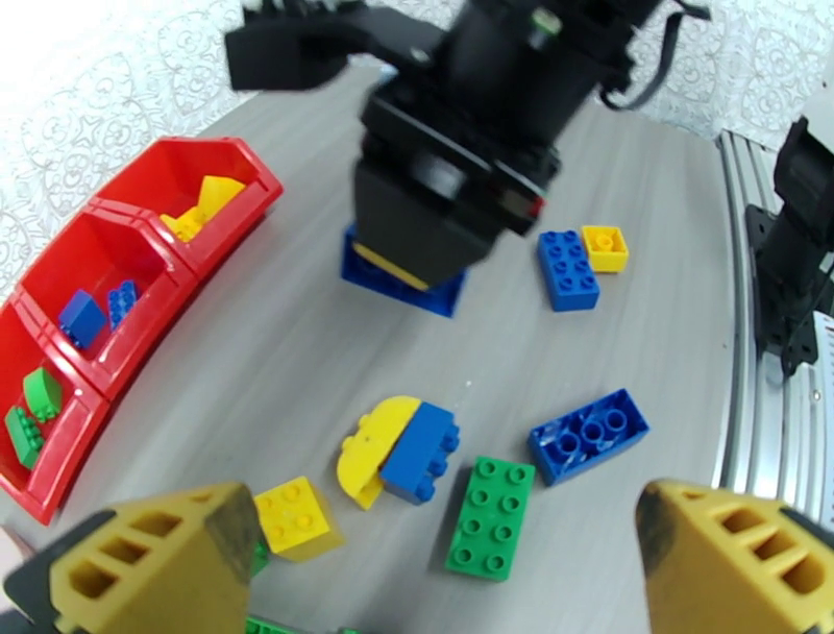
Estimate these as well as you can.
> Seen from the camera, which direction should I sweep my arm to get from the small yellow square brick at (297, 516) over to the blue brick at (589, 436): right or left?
Right.
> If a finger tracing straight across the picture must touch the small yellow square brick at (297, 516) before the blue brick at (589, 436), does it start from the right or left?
Left.
